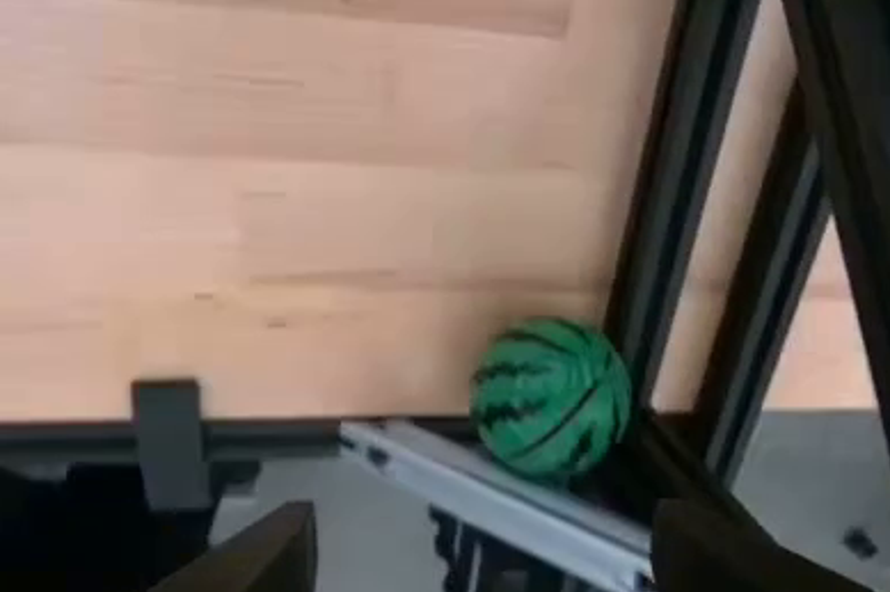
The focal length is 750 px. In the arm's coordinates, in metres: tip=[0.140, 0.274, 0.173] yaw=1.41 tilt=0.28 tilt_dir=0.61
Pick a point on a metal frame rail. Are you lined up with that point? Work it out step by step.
Metal frame rail: at (502, 510)
Going straight down, the gripper lands at: (356, 186)
Gap right in the image ≈ 0.044 m
Gap up in the image ≈ -0.109 m
Image right, in the arm's axes = (cos(yaw), sin(yaw)) = (cos(1.41), sin(1.41)) = (0.160, 0.987)
Image up, in the arm's axes = (-sin(yaw), cos(yaw)) = (-0.987, 0.160)
Move = gap right × image right + gap up × image up = 0.044 × (0.160, 0.987) + (-0.109) × (-0.987, 0.160) = (0.115, 0.026) m
Goal = tip + move = (0.140, 0.274) + (0.115, 0.026) = (0.255, 0.300) m
Distance to move = √(0.115² + 0.026²) = 0.118 m
Lined up (within 0.02 m)? 0.118 ≥ 0.02, so no
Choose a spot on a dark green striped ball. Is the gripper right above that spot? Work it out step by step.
Dark green striped ball: at (547, 398)
Going straight down, the gripper lands at: (356, 186)
Gap right in the image ≈ 0.059 m
Gap up in the image ≈ -0.064 m
Image right, in the arm's axes = (cos(yaw), sin(yaw)) = (cos(1.41), sin(1.41)) = (0.160, 0.987)
Image up, in the arm's axes = (-sin(yaw), cos(yaw)) = (-0.987, 0.160)
Move = gap right × image right + gap up × image up = 0.059 × (0.160, 0.987) + (-0.064) × (-0.987, 0.160) = (0.073, 0.048) m
Goal = tip + move = (0.140, 0.274) + (0.073, 0.048) = (0.213, 0.322) m
Distance to move = √(0.073² + 0.048²) = 0.087 m
Lined up (within 0.02 m)? 0.087 ≥ 0.02, so no
